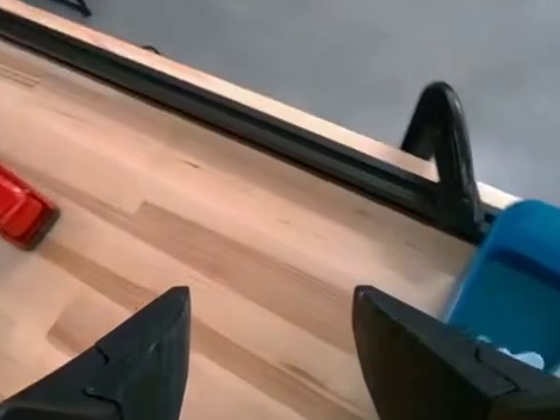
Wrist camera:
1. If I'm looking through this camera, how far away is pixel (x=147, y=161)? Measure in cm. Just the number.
32.9
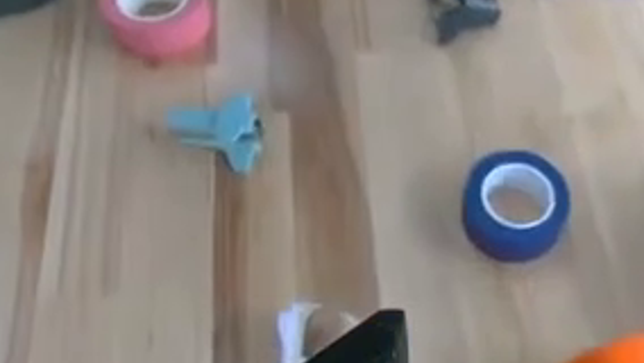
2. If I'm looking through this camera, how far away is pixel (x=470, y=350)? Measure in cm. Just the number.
38.6
